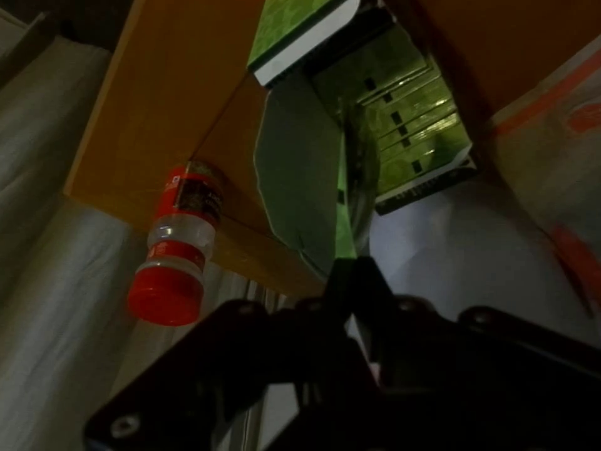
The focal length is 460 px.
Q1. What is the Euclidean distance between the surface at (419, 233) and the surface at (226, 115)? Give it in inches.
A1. 6.7 in

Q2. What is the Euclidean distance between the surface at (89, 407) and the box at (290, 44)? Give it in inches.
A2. 29.7 in

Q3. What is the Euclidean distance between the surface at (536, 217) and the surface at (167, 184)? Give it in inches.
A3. 10.8 in

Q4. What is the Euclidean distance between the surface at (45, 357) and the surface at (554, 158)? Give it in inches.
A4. 31.0 in

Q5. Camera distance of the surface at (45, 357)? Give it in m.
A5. 0.743 m

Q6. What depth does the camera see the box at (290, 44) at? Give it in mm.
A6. 217 mm

